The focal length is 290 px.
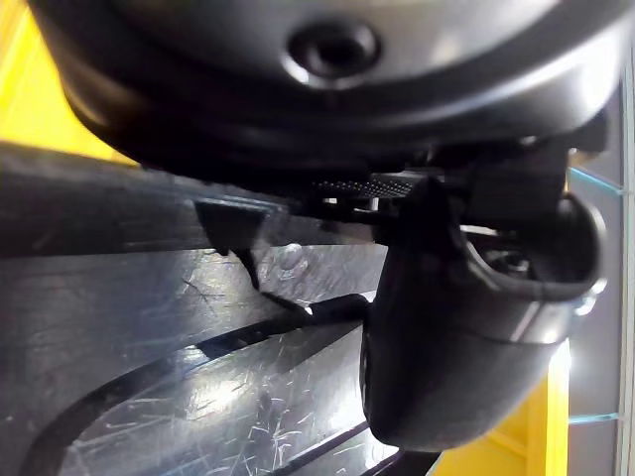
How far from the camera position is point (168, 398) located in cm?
6.8

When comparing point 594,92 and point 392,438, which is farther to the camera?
point 392,438

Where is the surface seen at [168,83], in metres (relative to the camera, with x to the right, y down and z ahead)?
(-0.026, -0.027, 0.047)

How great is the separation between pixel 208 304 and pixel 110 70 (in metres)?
0.047

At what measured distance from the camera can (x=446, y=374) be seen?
0.063 metres

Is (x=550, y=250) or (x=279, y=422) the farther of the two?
(x=279, y=422)

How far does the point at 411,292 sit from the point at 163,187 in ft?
0.168

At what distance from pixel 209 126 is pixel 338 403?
0.094m

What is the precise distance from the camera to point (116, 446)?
0.207ft

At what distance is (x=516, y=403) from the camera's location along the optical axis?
0.209ft

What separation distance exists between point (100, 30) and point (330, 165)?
39 mm

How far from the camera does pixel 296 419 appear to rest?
96 mm

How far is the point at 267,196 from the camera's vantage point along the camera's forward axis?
0.063 metres

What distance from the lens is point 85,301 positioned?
0.180 ft

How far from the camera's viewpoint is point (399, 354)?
0.069m

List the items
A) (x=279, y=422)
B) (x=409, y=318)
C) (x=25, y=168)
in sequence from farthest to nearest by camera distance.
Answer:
(x=279, y=422)
(x=409, y=318)
(x=25, y=168)

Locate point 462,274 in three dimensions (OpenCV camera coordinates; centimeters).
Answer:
(2.3, 0.3, 5.2)

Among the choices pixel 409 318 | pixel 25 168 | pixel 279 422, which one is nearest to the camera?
pixel 25 168

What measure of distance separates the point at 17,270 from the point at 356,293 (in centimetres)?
7.9

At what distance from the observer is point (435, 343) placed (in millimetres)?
61

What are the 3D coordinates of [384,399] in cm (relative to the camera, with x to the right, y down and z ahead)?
(1.4, 3.8, 7.7)

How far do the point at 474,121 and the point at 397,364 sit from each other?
0.053 m

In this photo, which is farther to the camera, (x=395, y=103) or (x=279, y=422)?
(x=279, y=422)
